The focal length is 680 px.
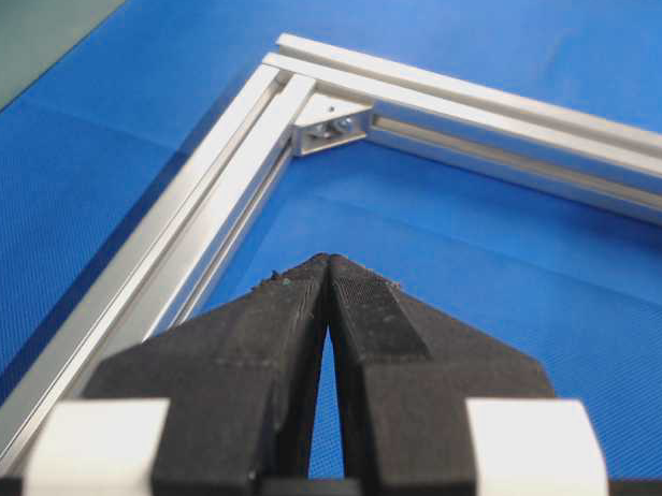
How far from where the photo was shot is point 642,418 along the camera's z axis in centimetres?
24.9

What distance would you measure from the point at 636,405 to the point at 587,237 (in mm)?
81

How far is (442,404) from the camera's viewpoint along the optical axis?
7.0 centimetres

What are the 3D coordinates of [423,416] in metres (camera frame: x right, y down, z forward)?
(0.009, 0.017, 0.069)

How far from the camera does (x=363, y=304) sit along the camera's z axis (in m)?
0.107

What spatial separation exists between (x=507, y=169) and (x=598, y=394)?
4.34 inches

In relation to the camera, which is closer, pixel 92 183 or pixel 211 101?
pixel 92 183

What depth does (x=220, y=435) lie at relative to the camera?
0.066 metres

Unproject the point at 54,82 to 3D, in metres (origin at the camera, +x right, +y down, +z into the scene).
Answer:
(-0.139, -0.084, 0.341)

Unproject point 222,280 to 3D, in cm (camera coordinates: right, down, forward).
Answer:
(-4.3, 1.3, 27.1)

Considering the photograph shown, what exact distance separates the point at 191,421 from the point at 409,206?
0.806 ft

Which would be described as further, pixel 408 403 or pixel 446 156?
pixel 446 156

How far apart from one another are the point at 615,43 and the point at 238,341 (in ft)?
1.278

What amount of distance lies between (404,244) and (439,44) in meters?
0.153

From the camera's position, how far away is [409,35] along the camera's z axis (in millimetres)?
393

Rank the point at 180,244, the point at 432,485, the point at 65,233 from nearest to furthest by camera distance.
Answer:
the point at 432,485 < the point at 180,244 < the point at 65,233

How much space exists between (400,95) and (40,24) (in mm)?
208

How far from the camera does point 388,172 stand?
1.048 ft

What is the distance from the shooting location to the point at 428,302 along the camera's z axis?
273 millimetres

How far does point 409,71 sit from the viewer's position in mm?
329

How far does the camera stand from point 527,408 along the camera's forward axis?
69 mm

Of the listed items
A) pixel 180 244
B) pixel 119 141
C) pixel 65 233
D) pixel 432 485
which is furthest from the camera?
pixel 119 141

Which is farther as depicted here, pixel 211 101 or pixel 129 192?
pixel 211 101
